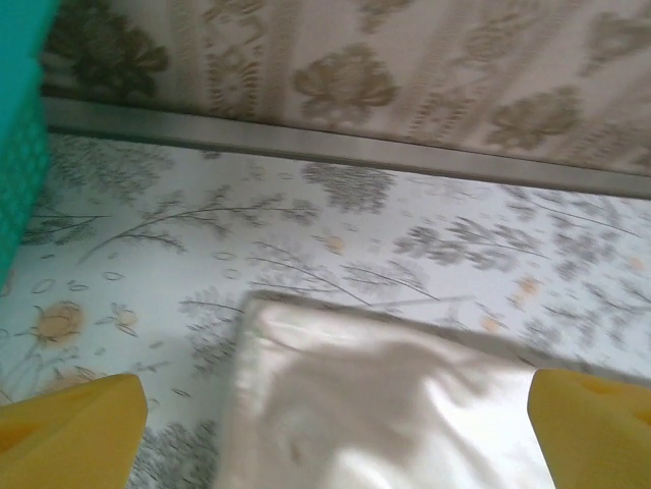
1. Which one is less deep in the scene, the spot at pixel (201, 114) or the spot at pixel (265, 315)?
spot at pixel (265, 315)
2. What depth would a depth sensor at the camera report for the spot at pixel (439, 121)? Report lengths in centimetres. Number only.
28.3
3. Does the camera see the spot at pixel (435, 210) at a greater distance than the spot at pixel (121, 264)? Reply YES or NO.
YES.
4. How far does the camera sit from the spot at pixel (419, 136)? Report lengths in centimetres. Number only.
29.6
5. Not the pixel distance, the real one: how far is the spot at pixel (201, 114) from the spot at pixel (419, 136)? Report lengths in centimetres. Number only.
15.7
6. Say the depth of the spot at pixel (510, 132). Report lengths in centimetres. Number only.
29.5
